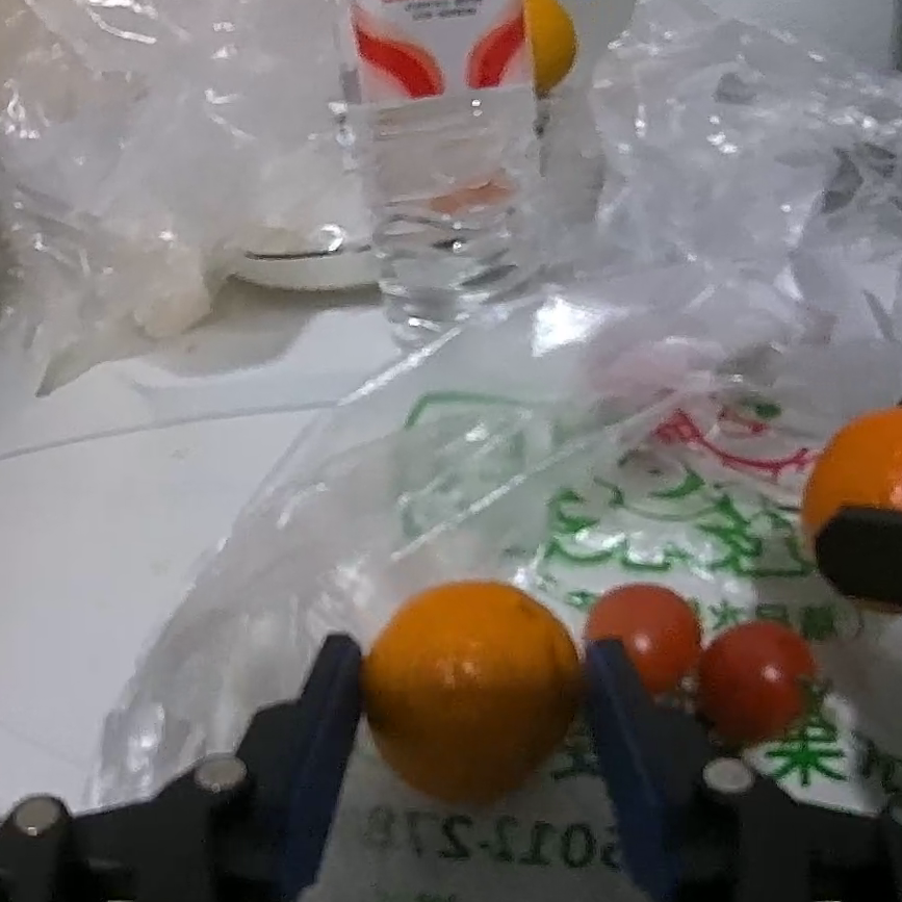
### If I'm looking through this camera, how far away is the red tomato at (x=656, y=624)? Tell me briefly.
Maybe 0.134 m.

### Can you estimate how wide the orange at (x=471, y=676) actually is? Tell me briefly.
The orange at (x=471, y=676): about 0.041 m.

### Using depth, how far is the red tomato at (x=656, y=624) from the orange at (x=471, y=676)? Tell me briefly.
0.050 m or so.

